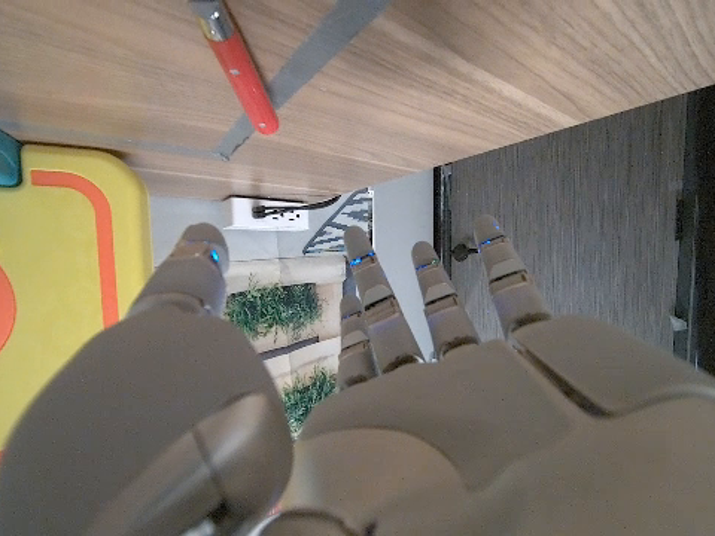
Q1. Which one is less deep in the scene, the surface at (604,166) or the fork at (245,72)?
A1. the fork at (245,72)

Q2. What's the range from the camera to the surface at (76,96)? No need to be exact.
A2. about 22 cm

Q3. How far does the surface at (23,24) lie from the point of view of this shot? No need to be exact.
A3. about 15 cm

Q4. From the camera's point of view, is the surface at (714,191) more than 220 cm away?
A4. no

